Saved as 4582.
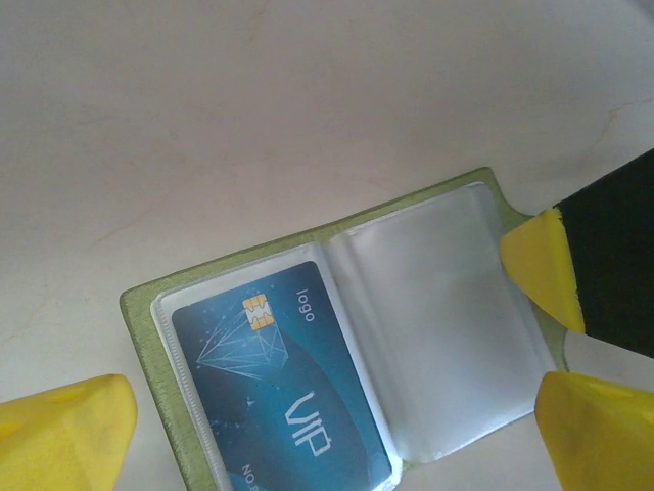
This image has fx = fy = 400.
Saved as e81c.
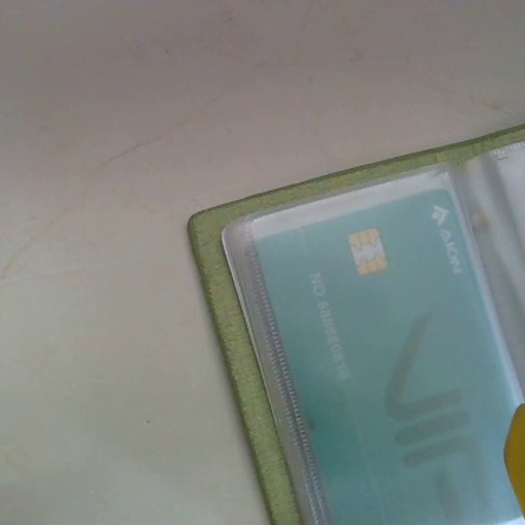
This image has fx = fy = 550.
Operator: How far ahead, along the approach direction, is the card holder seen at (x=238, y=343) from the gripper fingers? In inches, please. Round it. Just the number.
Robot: 2
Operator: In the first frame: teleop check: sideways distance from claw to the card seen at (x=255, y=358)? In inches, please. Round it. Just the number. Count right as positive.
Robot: -1
